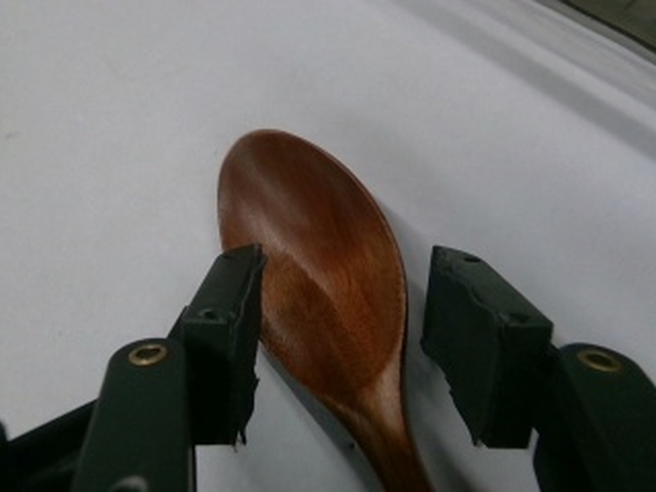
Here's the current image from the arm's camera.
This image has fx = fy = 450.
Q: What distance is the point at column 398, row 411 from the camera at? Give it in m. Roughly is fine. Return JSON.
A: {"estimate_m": 0.08}
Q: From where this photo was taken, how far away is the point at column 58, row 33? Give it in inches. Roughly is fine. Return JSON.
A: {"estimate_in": 6}
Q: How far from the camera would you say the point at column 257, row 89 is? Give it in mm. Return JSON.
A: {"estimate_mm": 142}
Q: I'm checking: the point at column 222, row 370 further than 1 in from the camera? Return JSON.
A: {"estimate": true}
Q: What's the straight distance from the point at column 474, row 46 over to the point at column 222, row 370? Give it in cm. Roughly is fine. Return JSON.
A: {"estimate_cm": 13}
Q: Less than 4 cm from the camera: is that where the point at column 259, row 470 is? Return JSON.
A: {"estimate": false}
